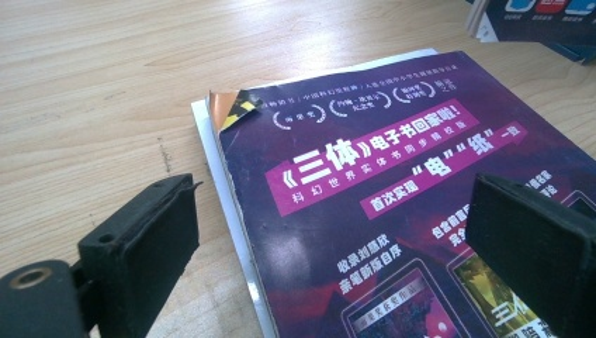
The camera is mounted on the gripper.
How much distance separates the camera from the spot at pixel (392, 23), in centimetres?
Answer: ~29.3 cm
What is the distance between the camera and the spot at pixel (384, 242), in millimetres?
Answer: ~131 mm
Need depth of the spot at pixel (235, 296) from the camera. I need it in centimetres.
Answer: ~13.4 cm
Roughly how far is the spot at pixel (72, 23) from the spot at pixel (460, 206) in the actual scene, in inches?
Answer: ~12.9 in
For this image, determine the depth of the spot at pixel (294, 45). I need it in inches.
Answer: ~10.1 in
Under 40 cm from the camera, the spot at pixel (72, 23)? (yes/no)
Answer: yes
